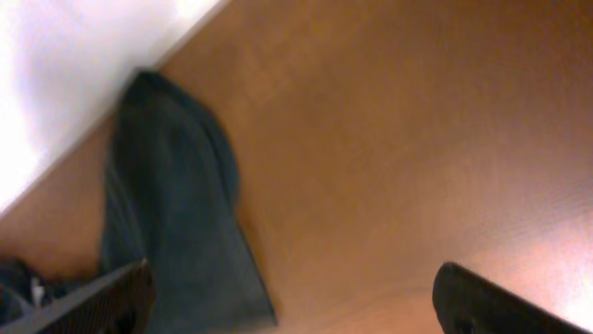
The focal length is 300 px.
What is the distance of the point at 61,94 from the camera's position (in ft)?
1.268

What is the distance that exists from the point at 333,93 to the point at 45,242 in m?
0.522

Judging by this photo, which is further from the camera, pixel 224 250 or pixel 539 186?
pixel 224 250

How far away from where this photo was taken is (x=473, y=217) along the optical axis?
30.0 cm

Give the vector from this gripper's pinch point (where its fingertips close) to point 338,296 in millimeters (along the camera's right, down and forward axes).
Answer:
(52, 115, 249)

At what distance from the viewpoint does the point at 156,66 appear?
0.414 metres

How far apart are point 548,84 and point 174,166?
42.7cm

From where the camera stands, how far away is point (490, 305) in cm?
7.0

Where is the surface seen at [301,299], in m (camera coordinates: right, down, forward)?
(0.009, 0.159, 0.357)

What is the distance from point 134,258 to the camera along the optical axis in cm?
43.3

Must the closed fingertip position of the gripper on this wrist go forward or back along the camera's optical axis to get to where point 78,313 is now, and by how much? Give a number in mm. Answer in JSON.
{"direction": "back", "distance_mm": 32}

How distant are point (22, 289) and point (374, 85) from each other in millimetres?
653

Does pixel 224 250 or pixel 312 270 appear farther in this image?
pixel 224 250

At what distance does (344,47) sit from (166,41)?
242mm

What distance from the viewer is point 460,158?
0.302 m

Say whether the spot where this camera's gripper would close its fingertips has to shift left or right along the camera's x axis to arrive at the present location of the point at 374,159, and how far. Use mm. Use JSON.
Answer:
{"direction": "right", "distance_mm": 88}

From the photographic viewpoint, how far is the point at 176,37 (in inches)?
15.82

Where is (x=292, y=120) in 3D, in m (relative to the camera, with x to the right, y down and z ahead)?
(-0.002, -0.054, 0.355)

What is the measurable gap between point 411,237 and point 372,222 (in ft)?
0.142

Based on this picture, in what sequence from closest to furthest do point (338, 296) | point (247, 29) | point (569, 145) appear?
point (569, 145) → point (338, 296) → point (247, 29)

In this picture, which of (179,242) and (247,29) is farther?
(179,242)

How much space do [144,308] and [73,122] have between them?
46.6 cm

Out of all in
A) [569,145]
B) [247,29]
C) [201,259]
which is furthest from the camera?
[201,259]

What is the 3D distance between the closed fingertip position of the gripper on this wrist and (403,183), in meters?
0.253

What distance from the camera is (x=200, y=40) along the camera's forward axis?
0.391 m

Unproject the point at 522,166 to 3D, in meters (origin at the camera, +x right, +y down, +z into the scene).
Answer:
(0.219, 0.001, 0.286)

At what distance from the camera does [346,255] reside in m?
0.340
